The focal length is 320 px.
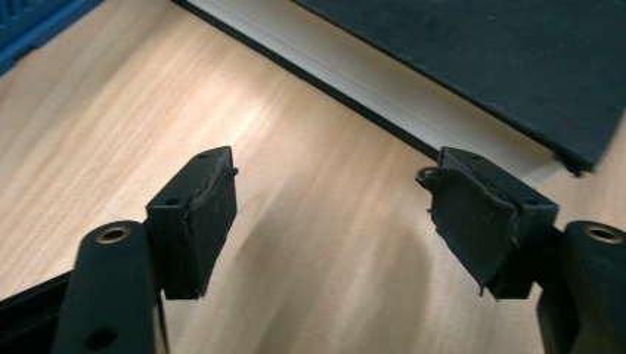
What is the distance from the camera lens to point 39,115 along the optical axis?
13.3 cm

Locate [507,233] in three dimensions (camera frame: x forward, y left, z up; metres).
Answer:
(0.070, -0.043, -0.012)

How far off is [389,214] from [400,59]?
0.05 metres

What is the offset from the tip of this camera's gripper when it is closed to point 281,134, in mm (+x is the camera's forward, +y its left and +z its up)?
(23, 18, 13)

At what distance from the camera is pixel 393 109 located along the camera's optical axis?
12.7cm

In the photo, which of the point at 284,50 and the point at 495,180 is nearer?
the point at 495,180

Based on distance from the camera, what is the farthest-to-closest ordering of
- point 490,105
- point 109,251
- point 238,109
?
point 238,109 → point 490,105 → point 109,251

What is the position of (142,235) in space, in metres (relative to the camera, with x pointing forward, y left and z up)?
(0.066, 0.035, -0.012)

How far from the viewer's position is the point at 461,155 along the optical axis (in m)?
0.09

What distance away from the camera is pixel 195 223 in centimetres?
6.9

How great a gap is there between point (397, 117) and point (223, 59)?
0.273 ft

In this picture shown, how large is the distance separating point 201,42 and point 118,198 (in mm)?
82

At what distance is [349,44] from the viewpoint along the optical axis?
4.71 inches

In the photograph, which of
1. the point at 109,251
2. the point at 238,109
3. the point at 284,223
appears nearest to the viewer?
the point at 109,251

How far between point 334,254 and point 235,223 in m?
0.04

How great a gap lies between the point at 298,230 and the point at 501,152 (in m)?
0.08

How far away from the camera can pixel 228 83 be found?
14.1 cm

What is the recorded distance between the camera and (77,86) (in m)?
0.14

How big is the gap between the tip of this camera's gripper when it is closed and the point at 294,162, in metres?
0.02

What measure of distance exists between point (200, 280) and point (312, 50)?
102 millimetres

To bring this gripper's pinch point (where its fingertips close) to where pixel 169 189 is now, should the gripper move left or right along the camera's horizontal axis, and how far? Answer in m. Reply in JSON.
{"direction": "left", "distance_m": 0.037}

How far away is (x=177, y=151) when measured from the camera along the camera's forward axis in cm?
12.7

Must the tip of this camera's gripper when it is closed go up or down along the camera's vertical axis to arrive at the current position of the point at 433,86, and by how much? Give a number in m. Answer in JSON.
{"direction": "up", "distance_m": 0.026}

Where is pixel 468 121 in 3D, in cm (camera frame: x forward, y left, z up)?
(10.9, -5.3, 1.9)

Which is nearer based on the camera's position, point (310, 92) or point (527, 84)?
point (527, 84)

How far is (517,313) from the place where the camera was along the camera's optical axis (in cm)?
10.3
